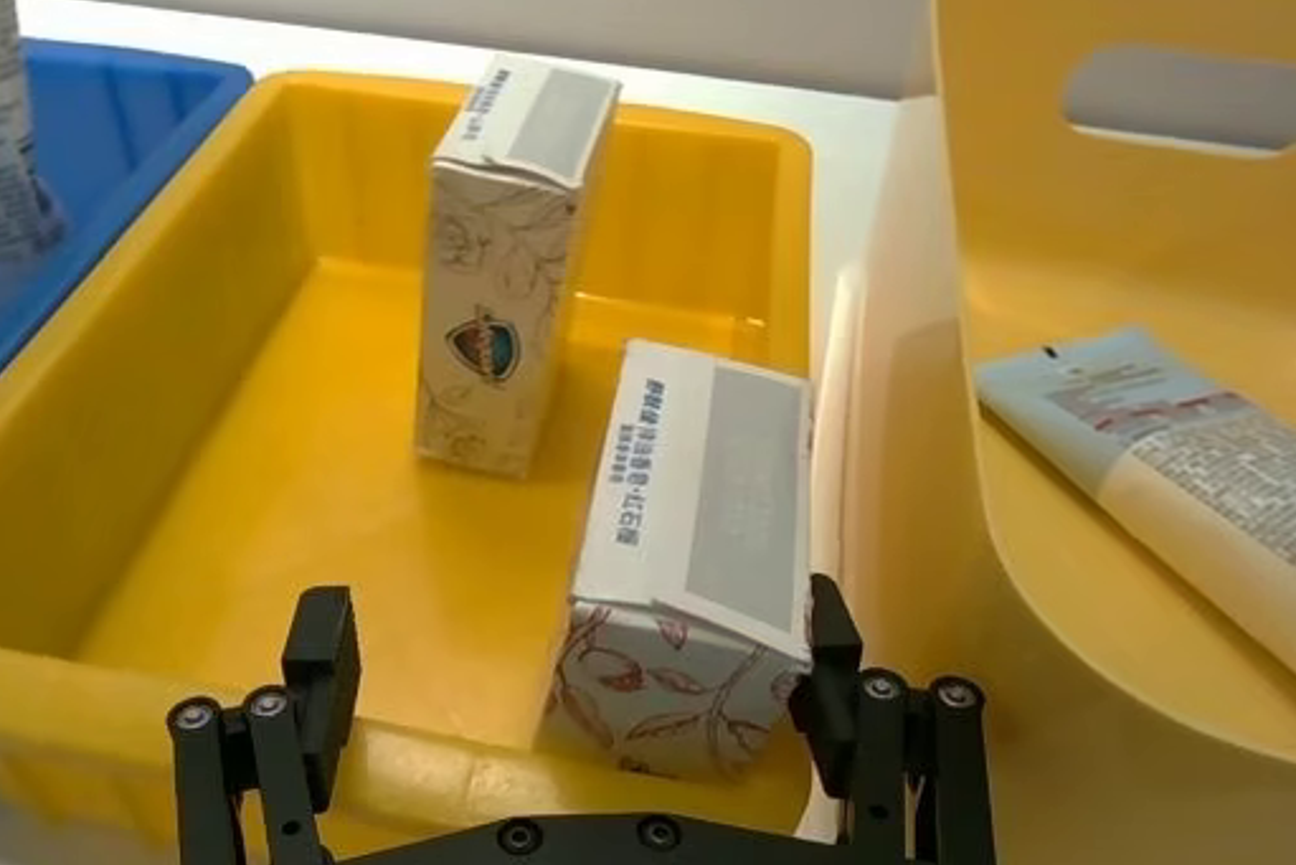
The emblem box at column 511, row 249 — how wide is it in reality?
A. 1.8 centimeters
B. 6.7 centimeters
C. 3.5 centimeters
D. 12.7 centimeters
C
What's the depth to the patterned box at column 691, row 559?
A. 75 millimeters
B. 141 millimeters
B
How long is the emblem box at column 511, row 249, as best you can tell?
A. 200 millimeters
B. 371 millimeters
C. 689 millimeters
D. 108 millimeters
D
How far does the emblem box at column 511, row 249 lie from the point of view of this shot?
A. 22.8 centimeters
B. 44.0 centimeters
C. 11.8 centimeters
A
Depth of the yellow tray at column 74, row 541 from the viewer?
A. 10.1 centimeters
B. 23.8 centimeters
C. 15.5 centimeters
B
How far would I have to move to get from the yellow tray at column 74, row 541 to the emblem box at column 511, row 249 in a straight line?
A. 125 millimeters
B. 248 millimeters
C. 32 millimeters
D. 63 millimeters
A
